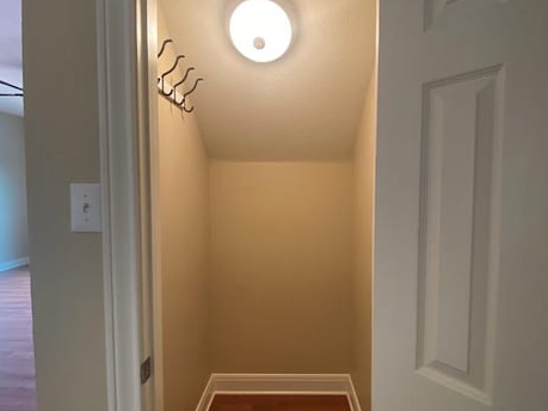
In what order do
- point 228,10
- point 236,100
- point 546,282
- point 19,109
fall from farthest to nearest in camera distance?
point 19,109 → point 236,100 → point 228,10 → point 546,282

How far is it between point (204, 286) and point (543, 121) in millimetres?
1829

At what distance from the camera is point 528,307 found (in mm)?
493

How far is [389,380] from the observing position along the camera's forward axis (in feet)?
2.22

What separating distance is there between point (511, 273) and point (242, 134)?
153 centimetres

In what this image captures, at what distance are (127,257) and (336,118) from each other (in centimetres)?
130

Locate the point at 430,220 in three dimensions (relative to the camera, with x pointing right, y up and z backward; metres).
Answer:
(0.30, -0.03, -0.60)

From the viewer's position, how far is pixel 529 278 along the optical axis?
1.61ft

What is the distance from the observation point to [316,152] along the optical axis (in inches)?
75.9

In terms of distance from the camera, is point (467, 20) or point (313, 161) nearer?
point (467, 20)

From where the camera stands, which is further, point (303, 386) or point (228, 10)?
point (303, 386)

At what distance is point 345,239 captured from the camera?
202 centimetres

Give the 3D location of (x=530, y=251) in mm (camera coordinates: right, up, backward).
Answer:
(410, -73, -489)

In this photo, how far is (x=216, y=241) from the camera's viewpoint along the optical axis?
2090 mm

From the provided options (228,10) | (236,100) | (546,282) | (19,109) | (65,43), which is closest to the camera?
(546,282)

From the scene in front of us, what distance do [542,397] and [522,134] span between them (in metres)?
0.42

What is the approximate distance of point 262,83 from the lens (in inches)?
61.0

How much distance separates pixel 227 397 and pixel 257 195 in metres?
1.29

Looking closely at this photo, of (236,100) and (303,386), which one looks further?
(303,386)

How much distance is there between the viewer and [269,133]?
182 cm

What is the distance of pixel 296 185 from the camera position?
2.02 meters

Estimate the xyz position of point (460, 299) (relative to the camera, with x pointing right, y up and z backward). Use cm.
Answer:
(34, -17, -57)

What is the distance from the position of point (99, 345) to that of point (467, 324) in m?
0.80
